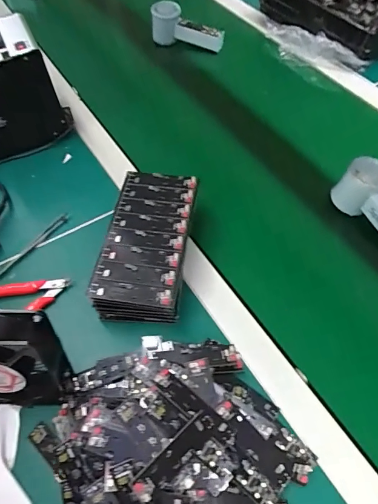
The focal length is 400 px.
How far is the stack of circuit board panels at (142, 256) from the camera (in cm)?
50.4
